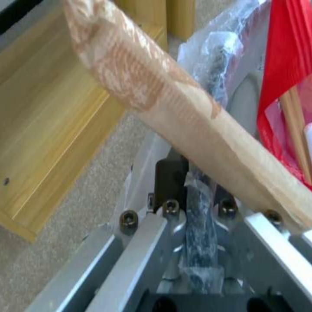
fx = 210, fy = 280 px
In the real scene, the point at (37, 250) and the point at (89, 209) are separated by 0.134 m, point to point.
A straight line from the point at (62, 160) to the point at (79, 217) would be 0.114 m long.
Of the two, the point at (89, 209) and the point at (26, 211), the farther is the point at (89, 209).
From the lens, the point at (66, 141) is about 0.512 m away.
